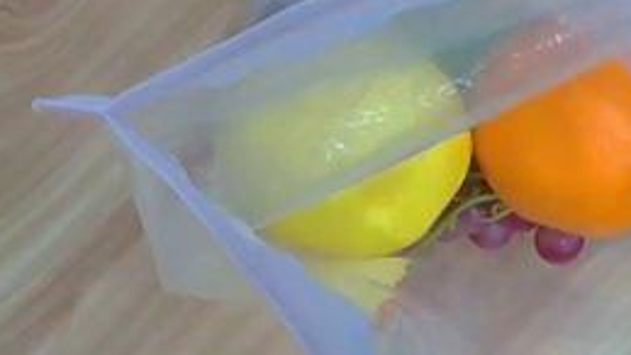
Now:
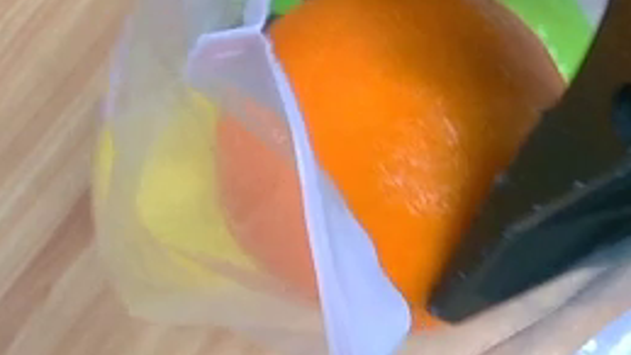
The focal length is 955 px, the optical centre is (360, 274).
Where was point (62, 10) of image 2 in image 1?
out of view
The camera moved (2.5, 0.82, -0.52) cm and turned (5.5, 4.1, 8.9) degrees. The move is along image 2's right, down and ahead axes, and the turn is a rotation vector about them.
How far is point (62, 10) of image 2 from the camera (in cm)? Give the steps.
Match in image 1: out of view, so can't triangulate
Depth ≈ 39.5 cm
